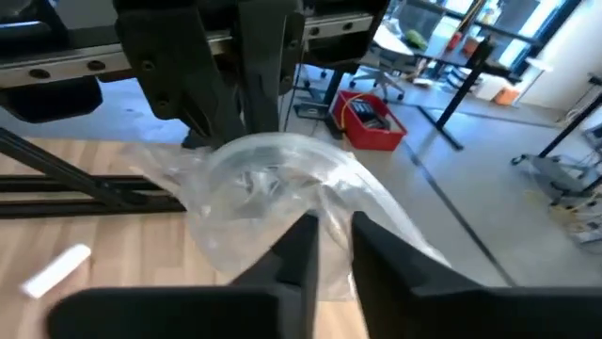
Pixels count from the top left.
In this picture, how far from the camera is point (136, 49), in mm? Point (136, 49) sits about 112 mm away.
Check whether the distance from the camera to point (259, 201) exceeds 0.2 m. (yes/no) No
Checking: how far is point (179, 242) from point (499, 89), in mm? The distance is about 4719 mm.
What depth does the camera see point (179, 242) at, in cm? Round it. Roughly 50 cm from the viewpoint.
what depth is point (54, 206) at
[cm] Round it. The camera is 47 cm from point (54, 206).
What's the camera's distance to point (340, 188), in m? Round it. Roughly 0.11 m.
